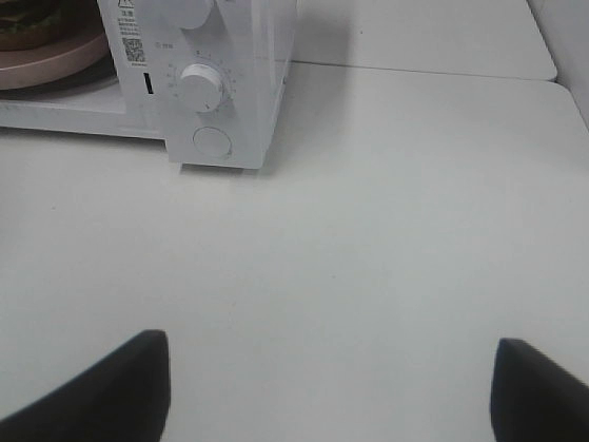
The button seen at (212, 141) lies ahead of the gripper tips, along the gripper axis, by 39.6 cm.
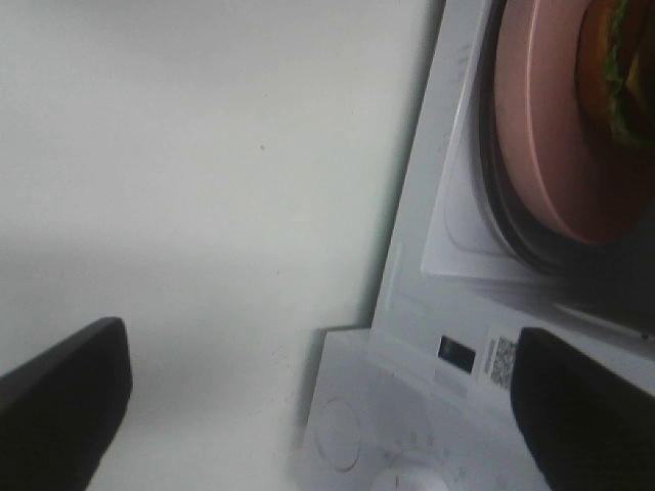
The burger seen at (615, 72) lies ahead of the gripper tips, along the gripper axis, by 20.5 cm.
